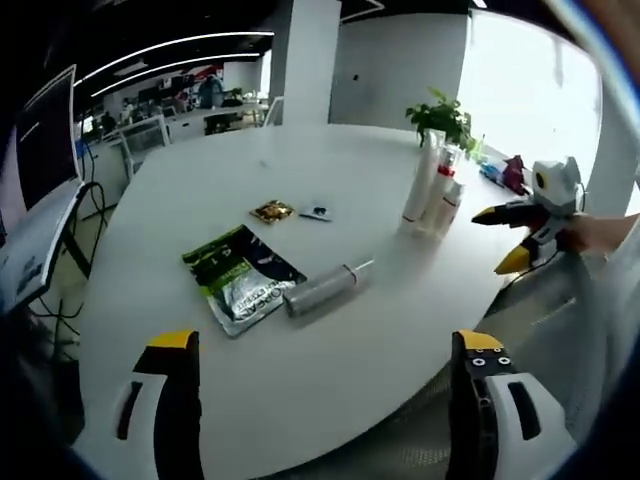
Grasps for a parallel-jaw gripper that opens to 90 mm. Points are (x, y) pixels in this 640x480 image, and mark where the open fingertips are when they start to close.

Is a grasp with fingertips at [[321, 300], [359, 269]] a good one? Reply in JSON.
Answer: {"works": false, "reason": "too_narrow"}

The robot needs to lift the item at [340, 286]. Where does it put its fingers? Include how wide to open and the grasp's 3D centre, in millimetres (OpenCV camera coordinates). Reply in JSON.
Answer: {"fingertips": [[314, 327], [324, 266]], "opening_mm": 90, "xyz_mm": [-5, 63, 245]}

